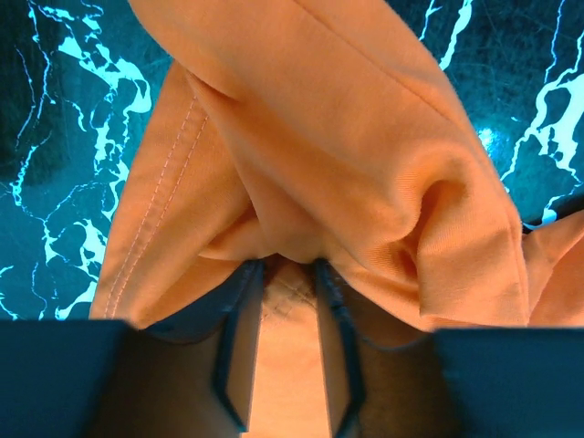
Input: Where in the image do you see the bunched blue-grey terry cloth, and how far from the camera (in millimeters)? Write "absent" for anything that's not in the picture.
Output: absent
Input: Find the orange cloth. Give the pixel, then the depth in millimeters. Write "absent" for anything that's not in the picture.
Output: x=365, y=165, 105 mm
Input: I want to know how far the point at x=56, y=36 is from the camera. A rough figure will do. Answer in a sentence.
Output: Relative to the camera, the point at x=56, y=36 sits at a depth of 110 mm.
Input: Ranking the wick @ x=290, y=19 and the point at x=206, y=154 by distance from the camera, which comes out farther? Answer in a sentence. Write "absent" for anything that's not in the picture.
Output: absent
